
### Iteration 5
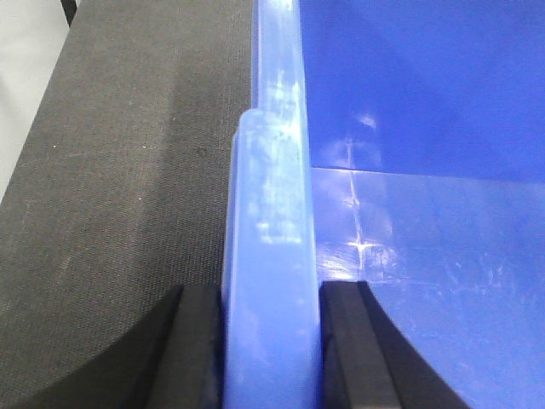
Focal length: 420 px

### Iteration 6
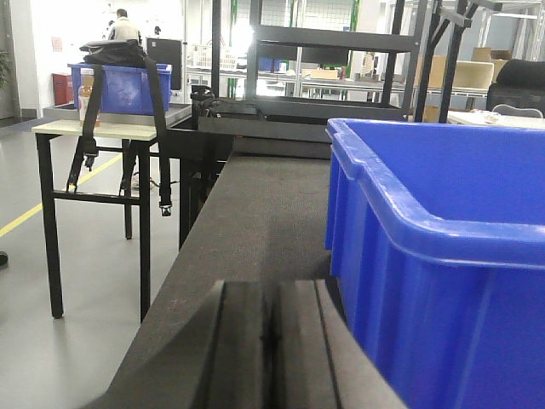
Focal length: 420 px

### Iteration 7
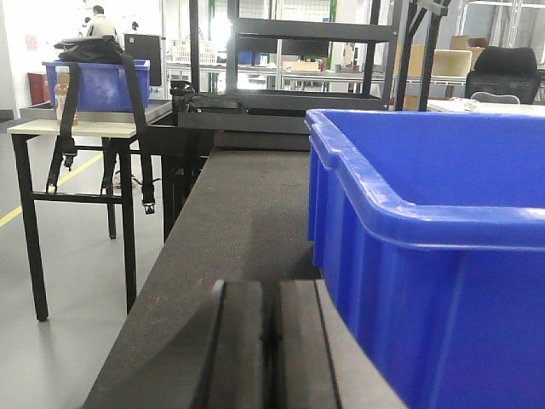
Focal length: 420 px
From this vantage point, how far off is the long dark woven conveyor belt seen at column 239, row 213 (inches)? The distance from the camera to the long dark woven conveyor belt seen at column 239, row 213 is 25.6 inches.
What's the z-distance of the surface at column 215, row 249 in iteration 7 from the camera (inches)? The image puts the surface at column 215, row 249 in iteration 7 at a depth of 21.1 inches.
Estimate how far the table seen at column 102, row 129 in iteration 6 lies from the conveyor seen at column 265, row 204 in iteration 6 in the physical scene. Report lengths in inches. A string stretched from the conveyor seen at column 265, row 204 in iteration 6 to the table seen at column 102, row 129 in iteration 6 would measure 37.6 inches.
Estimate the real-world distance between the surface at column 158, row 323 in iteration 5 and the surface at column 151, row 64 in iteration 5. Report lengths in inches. Going straight from the surface at column 158, row 323 in iteration 5 to the surface at column 151, row 64 in iteration 5 covers 16.3 inches.
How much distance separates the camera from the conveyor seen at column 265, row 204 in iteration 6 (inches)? The conveyor seen at column 265, row 204 in iteration 6 is at a depth of 28.2 inches.
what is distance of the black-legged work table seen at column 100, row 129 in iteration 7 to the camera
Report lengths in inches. In camera coordinates, the black-legged work table seen at column 100, row 129 in iteration 7 has a depth of 55.2 inches.
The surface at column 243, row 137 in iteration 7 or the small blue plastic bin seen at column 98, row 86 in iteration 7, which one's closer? Between the small blue plastic bin seen at column 98, row 86 in iteration 7 and the surface at column 243, row 137 in iteration 7, the one closer to the camera is the surface at column 243, row 137 in iteration 7.
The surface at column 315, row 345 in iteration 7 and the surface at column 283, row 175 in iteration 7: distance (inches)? The surface at column 283, row 175 in iteration 7 lies at a distance from the surface at column 315, row 345 in iteration 7 of about 30.3 inches.
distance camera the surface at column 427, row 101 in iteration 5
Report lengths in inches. The distance between the camera and the surface at column 427, row 101 in iteration 5 comes out to 10.6 inches.
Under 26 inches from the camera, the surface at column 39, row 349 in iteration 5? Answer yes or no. Yes.
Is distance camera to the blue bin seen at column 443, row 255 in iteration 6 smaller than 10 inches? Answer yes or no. Yes.
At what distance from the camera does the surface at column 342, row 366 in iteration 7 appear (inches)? From the lens, the surface at column 342, row 366 in iteration 7 is about 2.9 inches away.
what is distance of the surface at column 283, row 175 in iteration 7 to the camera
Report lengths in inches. The distance between the camera and the surface at column 283, row 175 in iteration 7 comes out to 33.3 inches.
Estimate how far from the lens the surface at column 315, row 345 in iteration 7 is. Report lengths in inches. Along the camera's viewing axis, the surface at column 315, row 345 in iteration 7 is 3.2 inches out.
